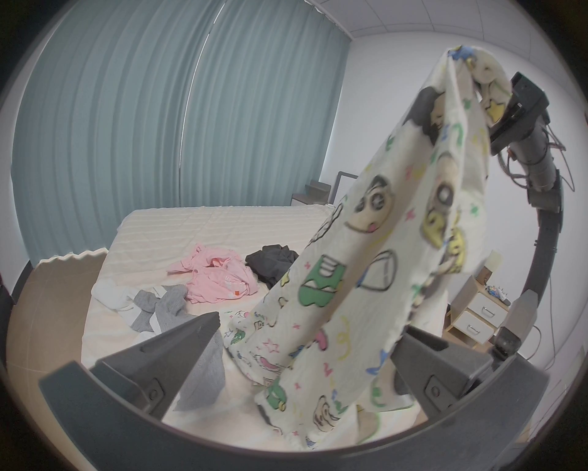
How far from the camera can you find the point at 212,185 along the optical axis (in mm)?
1290

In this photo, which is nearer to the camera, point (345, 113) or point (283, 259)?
point (283, 259)

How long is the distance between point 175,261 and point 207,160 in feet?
3.348

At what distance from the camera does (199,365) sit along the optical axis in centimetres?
20.0

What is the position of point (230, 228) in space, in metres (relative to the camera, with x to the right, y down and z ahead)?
(-0.344, -0.038, 0.837)

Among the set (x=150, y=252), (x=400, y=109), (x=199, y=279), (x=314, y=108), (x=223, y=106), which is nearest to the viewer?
(x=199, y=279)

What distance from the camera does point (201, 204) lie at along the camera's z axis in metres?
1.281

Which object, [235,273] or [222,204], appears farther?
[222,204]

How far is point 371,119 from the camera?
141.3cm

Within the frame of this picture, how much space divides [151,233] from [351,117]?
2.217 meters

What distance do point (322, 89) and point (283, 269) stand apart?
2.106m

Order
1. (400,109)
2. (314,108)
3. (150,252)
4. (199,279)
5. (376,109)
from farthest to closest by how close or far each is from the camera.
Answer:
(314,108) > (376,109) > (400,109) > (150,252) > (199,279)

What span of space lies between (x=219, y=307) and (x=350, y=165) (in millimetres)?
1891

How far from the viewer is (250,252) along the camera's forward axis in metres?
0.667

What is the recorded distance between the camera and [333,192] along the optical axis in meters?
1.932

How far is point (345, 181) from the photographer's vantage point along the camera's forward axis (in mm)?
1779

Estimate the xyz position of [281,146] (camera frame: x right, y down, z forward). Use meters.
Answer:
(-0.129, -0.945, 1.540)

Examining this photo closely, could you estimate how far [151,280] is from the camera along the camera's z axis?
38.2cm

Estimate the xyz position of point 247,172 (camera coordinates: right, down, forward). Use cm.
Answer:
(-44.9, -61.6, 144.7)

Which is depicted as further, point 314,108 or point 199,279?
point 314,108

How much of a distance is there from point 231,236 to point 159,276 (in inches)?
15.59

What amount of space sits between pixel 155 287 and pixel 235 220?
2.230ft

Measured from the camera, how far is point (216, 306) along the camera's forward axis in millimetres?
392
